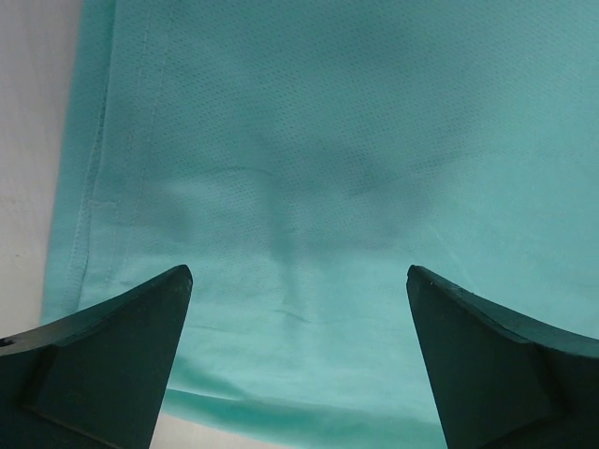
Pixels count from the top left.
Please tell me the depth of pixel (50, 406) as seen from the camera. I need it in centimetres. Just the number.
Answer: 6.7
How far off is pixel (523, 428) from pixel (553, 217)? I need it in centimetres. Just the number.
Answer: 11.2
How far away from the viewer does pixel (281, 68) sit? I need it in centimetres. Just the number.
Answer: 11.2
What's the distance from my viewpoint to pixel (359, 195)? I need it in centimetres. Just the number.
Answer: 14.4
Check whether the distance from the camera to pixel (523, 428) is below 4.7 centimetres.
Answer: Nope
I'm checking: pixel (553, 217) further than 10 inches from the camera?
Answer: Nope
